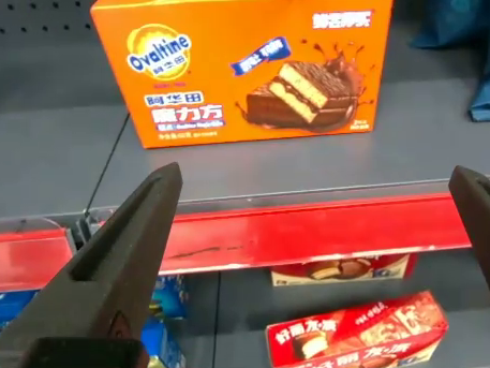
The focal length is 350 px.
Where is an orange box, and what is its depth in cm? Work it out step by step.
Pixel: (243, 67)
Edge pixels: (114, 70), (381, 70)
Size in the image = 381 − 114 = 267 px
Real size ≈ 17.0 cm
Distance = focal length × real size ÷ size in the image = 350 × 17.0 ÷ 267 = 22.3 cm
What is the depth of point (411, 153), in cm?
24.5
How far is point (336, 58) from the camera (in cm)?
22.3
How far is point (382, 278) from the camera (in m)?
0.624
